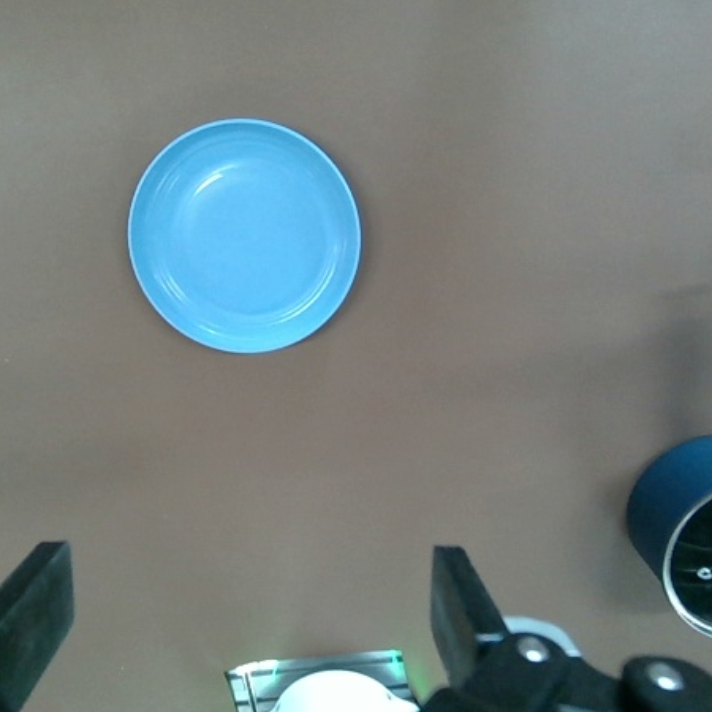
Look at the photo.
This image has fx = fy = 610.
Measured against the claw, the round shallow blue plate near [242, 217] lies left.
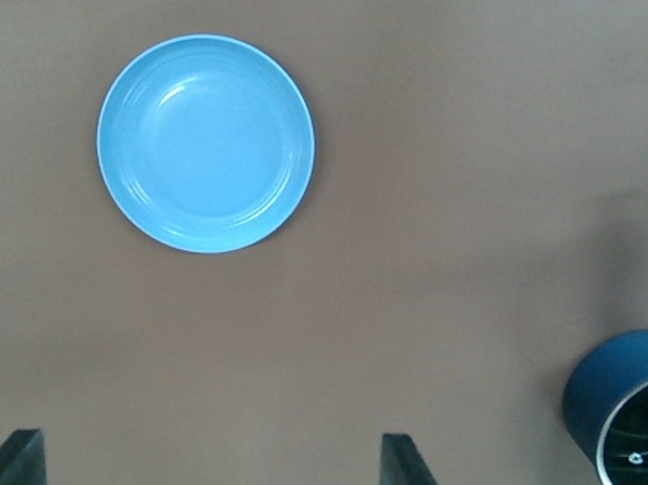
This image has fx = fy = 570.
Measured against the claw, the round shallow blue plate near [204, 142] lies left.
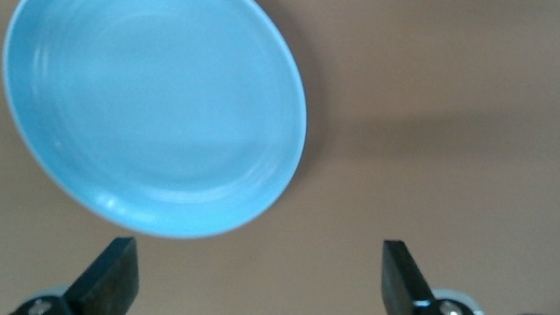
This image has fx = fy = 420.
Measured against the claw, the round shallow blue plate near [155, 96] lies left.
